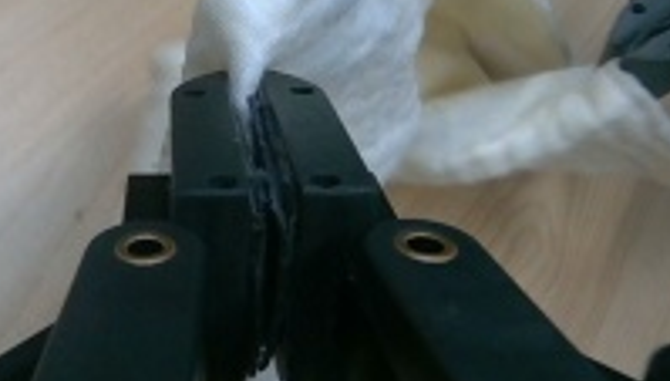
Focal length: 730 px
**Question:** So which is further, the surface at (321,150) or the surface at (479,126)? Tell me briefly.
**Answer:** The surface at (479,126) sits farther back.

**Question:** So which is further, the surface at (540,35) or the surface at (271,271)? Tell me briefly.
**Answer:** The surface at (540,35) sits farther back.

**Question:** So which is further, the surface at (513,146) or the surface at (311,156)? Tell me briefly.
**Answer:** The surface at (513,146) sits farther back.

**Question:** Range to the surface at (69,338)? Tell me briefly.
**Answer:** That's 60 mm.

